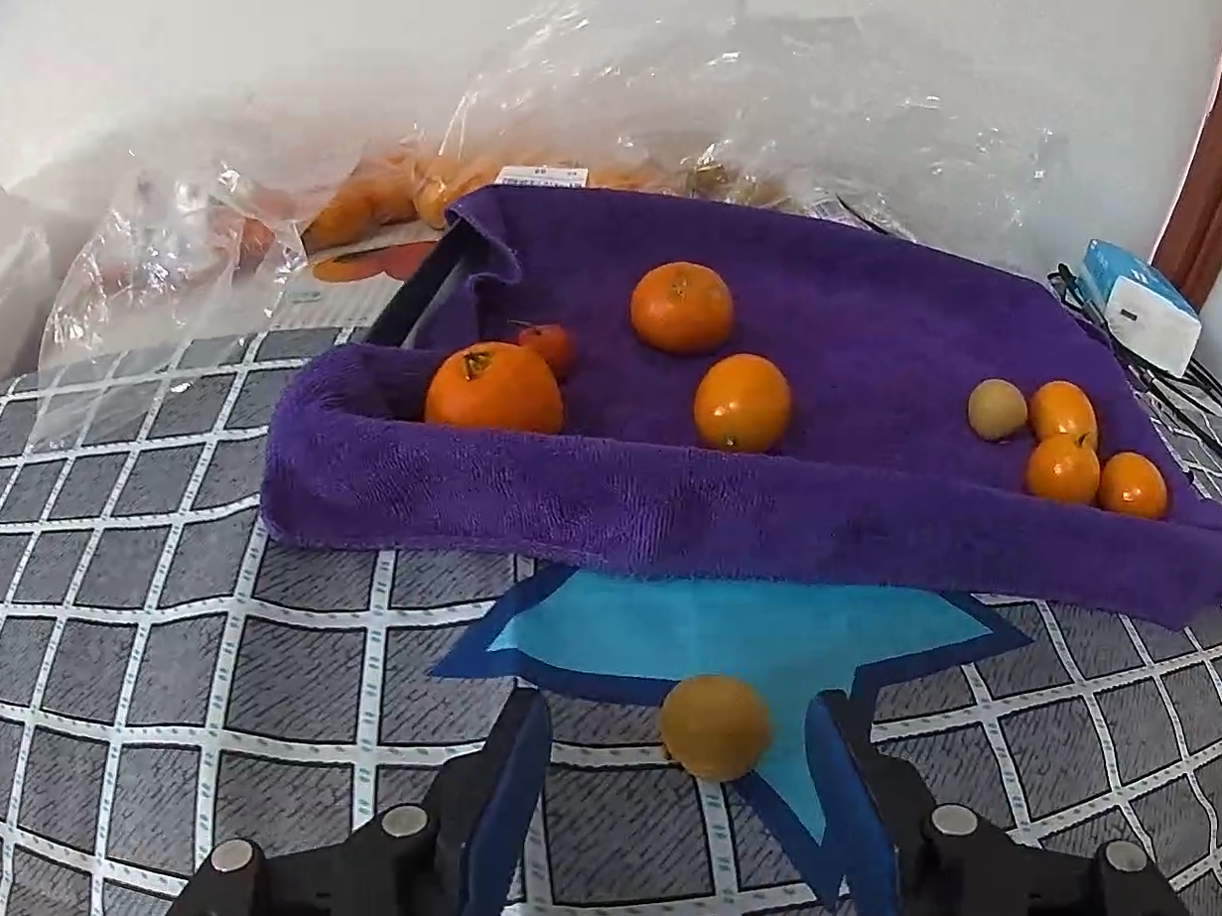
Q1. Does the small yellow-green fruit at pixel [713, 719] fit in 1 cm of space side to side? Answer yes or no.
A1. No.

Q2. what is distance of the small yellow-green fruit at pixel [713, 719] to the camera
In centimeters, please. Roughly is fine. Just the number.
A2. 13

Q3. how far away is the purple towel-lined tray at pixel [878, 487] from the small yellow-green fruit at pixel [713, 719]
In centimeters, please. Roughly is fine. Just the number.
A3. 8

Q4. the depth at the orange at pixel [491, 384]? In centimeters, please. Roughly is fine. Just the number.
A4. 16

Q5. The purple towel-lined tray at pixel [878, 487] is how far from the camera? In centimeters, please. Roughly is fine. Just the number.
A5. 16

